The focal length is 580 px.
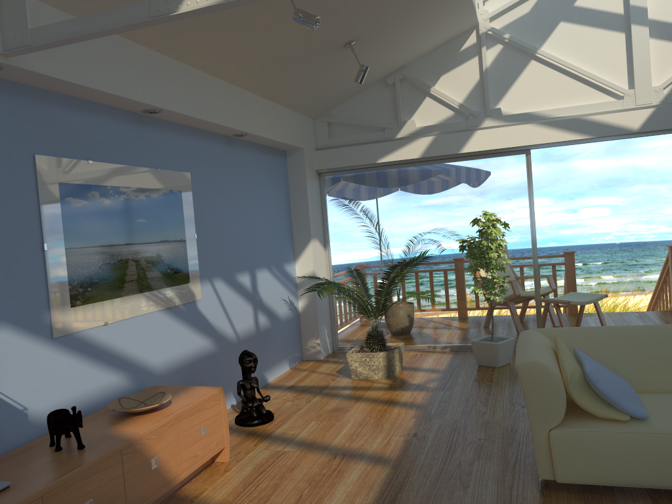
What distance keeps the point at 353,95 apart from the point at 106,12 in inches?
156

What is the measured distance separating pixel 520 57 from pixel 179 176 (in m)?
3.53

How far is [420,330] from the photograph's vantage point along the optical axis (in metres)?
6.15

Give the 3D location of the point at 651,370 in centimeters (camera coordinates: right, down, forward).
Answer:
(172, 64, 317)

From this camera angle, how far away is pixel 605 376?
112 inches

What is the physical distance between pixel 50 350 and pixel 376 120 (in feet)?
13.6

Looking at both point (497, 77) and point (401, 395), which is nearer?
point (401, 395)

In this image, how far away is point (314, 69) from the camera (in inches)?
198

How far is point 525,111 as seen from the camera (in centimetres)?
566

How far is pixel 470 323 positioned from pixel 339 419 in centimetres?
233

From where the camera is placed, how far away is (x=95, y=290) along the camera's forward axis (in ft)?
10.8

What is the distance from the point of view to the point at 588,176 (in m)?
11.5

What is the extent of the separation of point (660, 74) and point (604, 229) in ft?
22.2

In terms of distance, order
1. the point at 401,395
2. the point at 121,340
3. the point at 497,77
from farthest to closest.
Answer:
the point at 497,77
the point at 401,395
the point at 121,340

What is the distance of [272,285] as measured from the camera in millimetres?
5528

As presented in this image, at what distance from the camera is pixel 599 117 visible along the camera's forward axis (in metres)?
5.37

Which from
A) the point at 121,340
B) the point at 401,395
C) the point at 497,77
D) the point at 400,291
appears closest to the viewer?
the point at 121,340

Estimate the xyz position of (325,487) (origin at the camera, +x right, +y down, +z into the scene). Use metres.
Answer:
(-0.05, 1.24, 3.07)

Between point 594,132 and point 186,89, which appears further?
point 594,132

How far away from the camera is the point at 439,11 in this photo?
501 centimetres

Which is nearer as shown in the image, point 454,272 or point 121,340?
point 121,340

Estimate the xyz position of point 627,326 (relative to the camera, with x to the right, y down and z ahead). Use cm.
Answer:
(169, 43, 337)

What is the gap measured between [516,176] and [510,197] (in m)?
0.22
